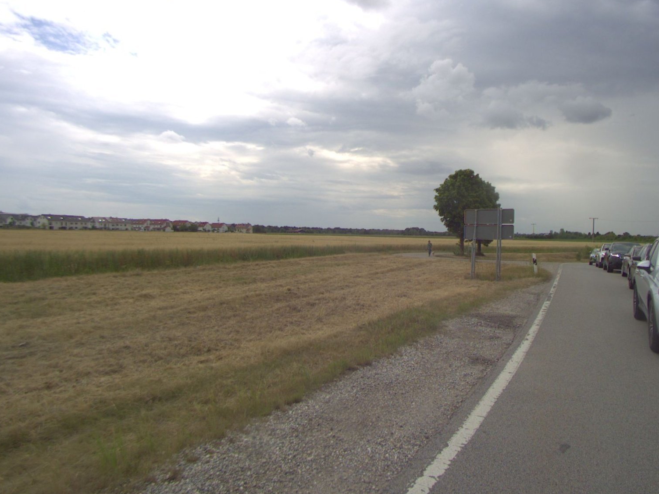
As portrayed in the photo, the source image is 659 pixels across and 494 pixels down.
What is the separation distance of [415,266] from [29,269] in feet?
57.1

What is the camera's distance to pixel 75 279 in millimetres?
13747

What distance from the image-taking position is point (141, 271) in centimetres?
1716

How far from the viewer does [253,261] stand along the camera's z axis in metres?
24.3

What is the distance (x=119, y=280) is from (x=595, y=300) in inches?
542

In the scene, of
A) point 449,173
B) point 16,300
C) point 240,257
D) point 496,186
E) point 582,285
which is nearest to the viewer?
point 16,300

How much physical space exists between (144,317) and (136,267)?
10.5 meters

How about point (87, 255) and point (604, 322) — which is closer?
point (604, 322)

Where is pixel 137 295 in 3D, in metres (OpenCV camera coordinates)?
(-4.92, 1.21, 11.57)

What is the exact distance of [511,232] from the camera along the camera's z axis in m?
17.6

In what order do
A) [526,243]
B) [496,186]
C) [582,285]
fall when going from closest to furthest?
[582,285], [496,186], [526,243]

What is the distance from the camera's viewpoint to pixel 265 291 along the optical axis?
12.6 metres

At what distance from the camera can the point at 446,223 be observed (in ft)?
141

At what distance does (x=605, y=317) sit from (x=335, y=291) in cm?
679

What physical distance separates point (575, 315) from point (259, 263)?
1777 centimetres

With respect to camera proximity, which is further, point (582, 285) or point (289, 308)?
point (582, 285)

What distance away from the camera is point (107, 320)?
8200 mm

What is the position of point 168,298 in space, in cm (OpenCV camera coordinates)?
(-405, 125, 1132)

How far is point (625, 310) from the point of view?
351 inches

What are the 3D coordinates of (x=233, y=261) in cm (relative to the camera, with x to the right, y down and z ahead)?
(-506, 75, 2364)

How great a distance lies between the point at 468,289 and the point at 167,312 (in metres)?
8.68

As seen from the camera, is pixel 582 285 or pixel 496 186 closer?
pixel 582 285

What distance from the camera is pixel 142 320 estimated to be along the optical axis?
8.33 metres
